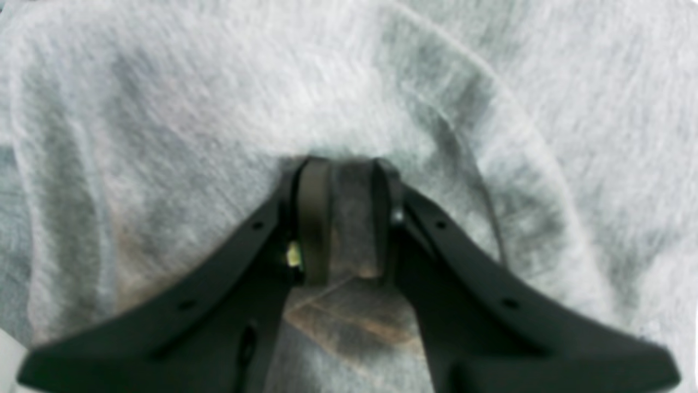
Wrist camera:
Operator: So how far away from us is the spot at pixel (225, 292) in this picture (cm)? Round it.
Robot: 6 centimeters
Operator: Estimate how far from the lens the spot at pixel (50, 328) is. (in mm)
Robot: 108 millimeters
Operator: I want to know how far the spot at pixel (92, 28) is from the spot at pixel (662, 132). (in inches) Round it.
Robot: 8 inches
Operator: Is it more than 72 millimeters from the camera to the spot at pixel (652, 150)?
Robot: yep
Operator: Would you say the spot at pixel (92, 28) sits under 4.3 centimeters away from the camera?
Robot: nope
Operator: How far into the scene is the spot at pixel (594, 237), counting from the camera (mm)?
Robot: 117 millimeters
